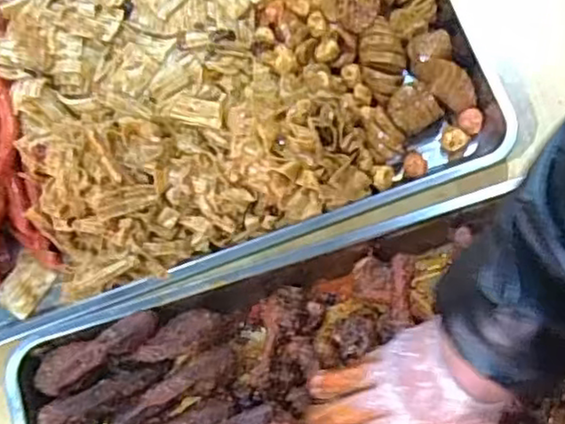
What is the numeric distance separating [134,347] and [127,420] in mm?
72

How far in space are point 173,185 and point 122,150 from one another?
2.45 inches

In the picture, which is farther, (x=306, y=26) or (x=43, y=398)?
(x=306, y=26)

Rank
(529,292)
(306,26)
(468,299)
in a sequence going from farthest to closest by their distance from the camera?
(306,26)
(468,299)
(529,292)

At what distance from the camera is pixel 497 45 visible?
27.76 inches

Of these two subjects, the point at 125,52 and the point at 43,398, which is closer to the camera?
the point at 43,398

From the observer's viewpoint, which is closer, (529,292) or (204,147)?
(529,292)

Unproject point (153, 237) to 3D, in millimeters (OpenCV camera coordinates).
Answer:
(-121, 27, 676)

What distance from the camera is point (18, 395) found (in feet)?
2.089

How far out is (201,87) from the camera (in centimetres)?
70.7

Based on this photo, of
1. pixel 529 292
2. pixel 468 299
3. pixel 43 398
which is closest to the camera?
pixel 529 292

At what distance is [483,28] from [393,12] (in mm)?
97

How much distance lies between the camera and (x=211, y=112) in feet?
2.217

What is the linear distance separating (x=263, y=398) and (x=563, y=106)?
1.398 ft

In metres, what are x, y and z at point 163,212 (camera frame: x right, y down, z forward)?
(-0.110, 0.002, 0.673)

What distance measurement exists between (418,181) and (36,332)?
38.8 cm

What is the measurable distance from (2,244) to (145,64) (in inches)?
9.21

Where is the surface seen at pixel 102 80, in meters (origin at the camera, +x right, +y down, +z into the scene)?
(-0.174, -0.128, 0.715)

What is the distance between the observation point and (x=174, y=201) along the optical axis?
67.1 centimetres

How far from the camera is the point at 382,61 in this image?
2.273ft

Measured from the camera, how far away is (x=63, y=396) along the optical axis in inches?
24.89

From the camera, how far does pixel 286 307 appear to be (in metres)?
0.636

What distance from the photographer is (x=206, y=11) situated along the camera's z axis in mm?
735
